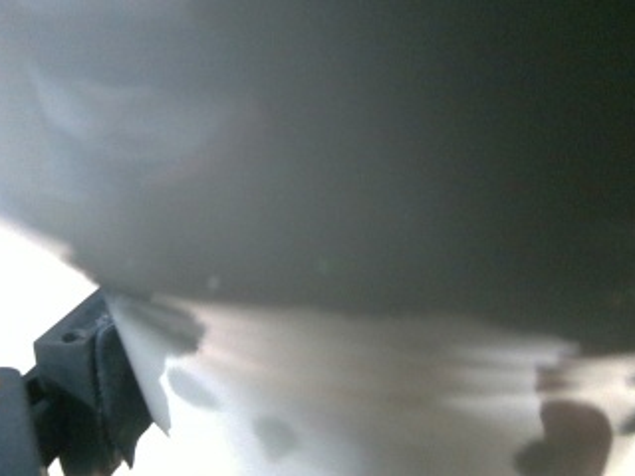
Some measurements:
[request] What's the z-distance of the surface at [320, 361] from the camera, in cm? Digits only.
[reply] 6
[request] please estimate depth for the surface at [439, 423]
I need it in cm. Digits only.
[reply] 6
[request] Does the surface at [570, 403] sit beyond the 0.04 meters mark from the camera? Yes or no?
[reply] yes
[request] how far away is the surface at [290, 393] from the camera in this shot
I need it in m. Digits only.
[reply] 0.07
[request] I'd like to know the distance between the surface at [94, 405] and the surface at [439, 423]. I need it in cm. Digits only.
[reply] 6
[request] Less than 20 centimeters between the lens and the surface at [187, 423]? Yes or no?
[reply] yes
